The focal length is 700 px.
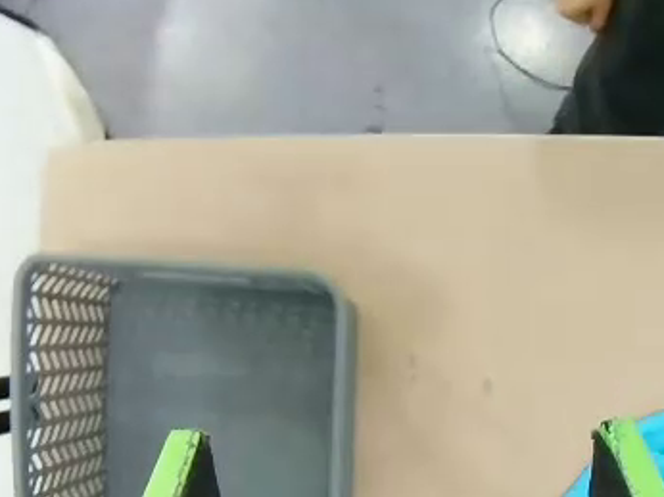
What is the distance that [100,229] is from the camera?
1.835 feet

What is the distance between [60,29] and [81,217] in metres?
1.231

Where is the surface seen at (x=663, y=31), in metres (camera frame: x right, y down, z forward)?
(0.311, -0.211, 0.591)

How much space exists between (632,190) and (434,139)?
15.7cm

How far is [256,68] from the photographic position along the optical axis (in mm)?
1474

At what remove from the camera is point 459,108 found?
54.71 inches

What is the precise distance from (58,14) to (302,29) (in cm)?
64.3

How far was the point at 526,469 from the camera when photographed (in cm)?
48.8

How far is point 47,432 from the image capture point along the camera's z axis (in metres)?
0.459

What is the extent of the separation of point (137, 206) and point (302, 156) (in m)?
0.142

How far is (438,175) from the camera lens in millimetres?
518

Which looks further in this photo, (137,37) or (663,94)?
(137,37)

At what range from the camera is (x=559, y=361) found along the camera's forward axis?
491 mm

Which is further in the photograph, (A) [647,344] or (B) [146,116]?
(B) [146,116]

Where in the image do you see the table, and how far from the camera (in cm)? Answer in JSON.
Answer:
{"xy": [463, 260], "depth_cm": 50.9}

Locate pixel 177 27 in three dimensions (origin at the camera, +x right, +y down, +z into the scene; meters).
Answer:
(-0.362, -0.499, 1.517)

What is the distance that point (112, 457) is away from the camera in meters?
0.539
